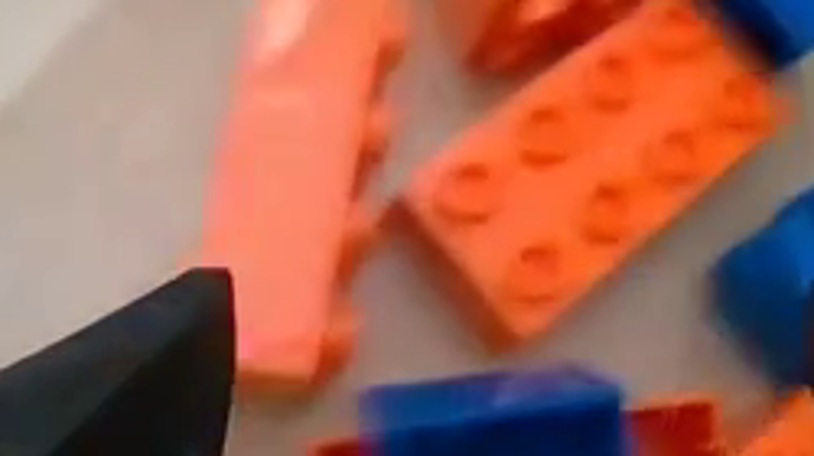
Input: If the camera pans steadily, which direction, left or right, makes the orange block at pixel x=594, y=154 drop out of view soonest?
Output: Left
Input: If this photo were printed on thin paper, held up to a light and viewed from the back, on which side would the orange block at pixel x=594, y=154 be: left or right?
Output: Left
